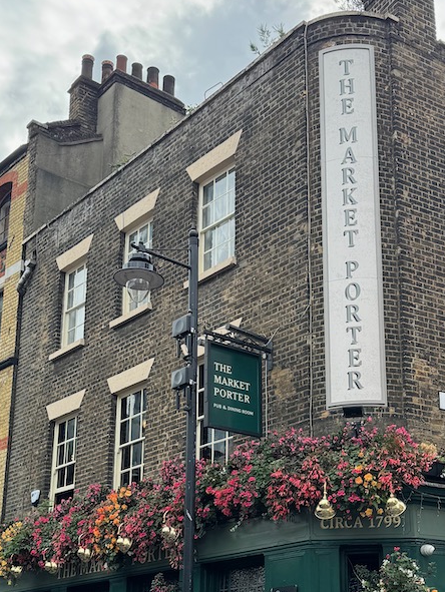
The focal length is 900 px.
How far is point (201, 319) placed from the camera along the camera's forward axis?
14474mm

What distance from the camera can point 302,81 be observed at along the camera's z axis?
45.5 ft

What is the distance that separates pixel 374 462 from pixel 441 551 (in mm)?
1535

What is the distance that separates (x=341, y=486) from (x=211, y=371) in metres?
2.30

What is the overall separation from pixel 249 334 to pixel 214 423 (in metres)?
1.59

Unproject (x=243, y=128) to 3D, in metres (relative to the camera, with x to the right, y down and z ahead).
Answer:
(0.35, -2.65, 14.95)

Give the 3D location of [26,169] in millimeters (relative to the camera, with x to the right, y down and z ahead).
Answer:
(-4463, -2835, 21776)

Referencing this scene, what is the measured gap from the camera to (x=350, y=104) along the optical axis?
1304cm

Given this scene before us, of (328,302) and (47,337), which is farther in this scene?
(47,337)

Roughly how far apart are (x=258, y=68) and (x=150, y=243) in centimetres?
362

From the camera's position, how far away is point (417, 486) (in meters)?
10.6

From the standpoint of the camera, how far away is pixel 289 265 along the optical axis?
12932 mm

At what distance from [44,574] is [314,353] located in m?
7.62

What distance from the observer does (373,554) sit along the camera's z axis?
11.1 m

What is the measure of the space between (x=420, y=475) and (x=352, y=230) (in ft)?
11.7

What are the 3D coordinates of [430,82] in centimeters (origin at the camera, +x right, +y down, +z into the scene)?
(313, -318, 1383)

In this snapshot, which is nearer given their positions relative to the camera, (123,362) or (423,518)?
(423,518)

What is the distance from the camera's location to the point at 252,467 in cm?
1145

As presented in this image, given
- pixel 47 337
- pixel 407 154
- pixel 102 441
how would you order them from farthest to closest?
pixel 47 337 → pixel 102 441 → pixel 407 154

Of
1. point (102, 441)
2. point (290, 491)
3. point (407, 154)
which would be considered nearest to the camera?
point (290, 491)

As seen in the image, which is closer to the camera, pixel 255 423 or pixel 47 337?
pixel 255 423

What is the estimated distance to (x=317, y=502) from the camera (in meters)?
10.6

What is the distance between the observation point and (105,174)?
22004mm
